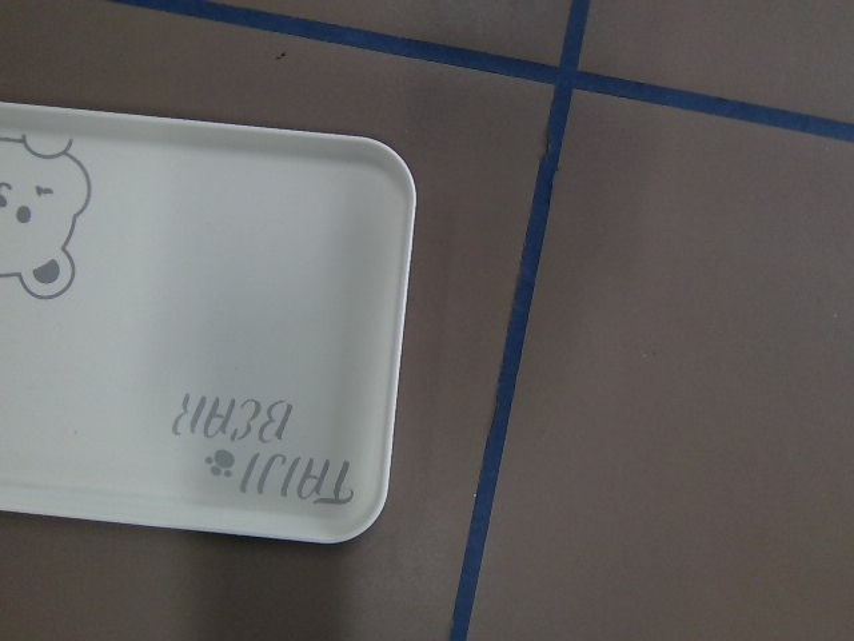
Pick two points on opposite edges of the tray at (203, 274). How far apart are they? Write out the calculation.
Real size: about 22.5 cm
Edge pixels: (171, 526), (210, 123)
Size in pixels = sqrt((210 - 171)^2 + (526 - 123)^2) = 405 px
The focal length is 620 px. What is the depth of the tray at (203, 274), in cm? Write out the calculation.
Depth = focal length * real size / size in pixels = 620 * 22.5 / 405 = 34.4 cm
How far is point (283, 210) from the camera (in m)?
0.34
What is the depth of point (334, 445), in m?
0.35
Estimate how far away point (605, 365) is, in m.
0.35
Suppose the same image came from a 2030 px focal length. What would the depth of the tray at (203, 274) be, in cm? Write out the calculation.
Depth = focal length * real size / size in pixels = 2030 * 22.5 / 405 = 112.8 cm
